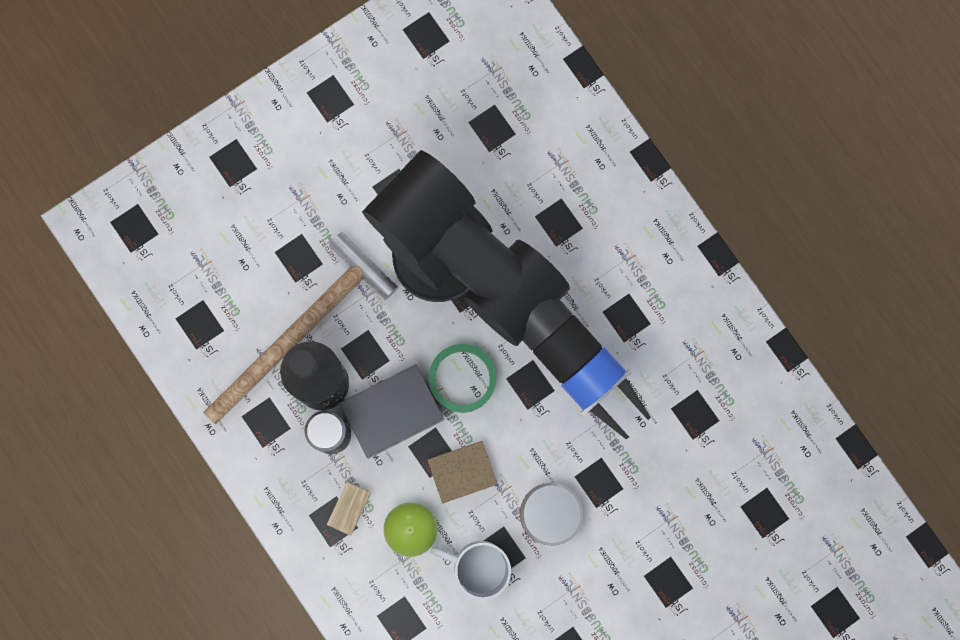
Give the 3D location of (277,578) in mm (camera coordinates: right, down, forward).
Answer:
(-406, 518, 2884)

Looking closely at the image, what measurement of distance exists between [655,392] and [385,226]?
50.3cm

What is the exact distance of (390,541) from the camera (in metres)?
1.92

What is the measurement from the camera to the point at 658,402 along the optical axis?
79.12 inches

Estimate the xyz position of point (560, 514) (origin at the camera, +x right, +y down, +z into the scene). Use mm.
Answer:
(109, 264, 1951)

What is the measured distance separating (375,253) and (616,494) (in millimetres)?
475

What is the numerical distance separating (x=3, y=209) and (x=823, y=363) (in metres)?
1.72

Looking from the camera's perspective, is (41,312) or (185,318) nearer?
(185,318)

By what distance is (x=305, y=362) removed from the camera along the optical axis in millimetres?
1700

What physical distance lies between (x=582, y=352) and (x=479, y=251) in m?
0.20

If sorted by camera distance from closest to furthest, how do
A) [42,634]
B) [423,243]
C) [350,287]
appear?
[423,243]
[350,287]
[42,634]

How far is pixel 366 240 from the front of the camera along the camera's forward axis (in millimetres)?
2025

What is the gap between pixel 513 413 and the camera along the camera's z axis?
6.566 ft

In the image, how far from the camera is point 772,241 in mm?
3000

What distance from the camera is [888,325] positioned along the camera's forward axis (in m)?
2.99

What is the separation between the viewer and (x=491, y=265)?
1823 mm

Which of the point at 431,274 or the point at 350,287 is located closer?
the point at 431,274
